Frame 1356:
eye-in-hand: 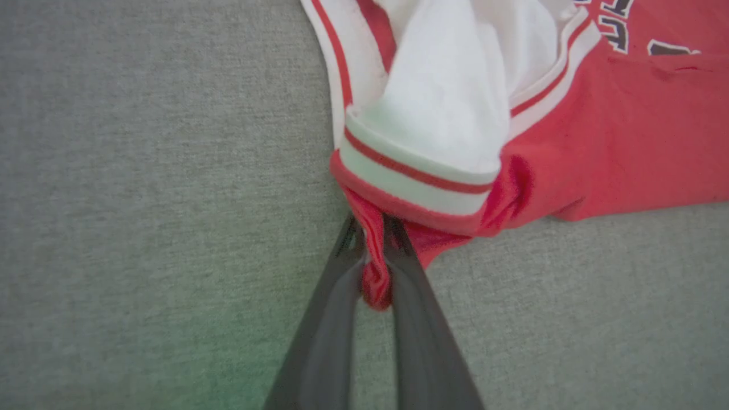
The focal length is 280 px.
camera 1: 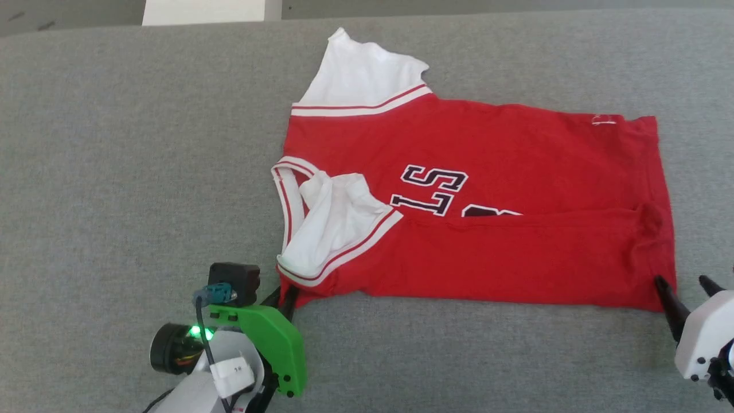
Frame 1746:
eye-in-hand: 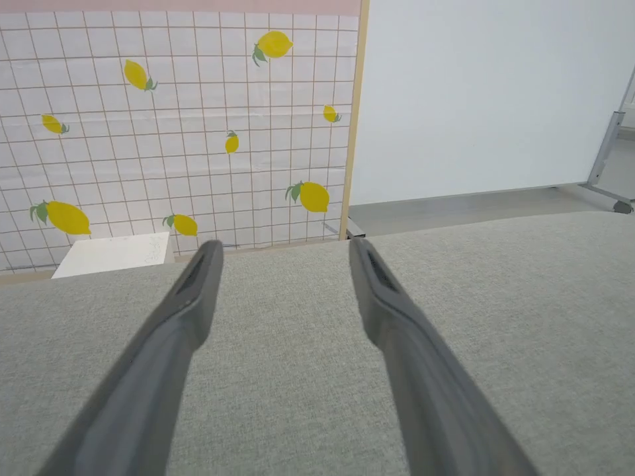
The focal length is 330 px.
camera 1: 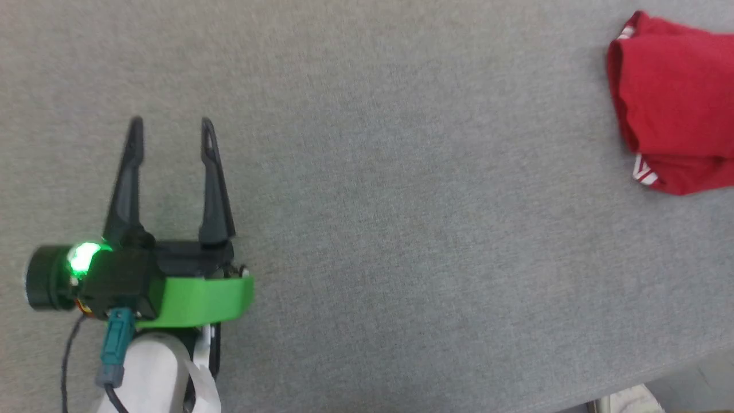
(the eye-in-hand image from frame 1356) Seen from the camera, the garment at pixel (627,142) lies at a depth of 13 cm.
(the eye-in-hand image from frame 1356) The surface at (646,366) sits 12 cm from the camera.
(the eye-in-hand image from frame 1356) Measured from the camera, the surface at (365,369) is 9 cm away.
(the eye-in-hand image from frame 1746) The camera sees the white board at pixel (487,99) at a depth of 109 cm.
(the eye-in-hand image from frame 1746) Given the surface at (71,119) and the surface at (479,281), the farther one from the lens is the surface at (71,119).
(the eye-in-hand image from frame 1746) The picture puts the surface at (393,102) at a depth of 98 cm.
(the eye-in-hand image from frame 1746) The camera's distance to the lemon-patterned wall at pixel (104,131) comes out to 60 cm.
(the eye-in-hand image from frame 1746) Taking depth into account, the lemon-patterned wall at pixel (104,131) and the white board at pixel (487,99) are 112 cm apart.
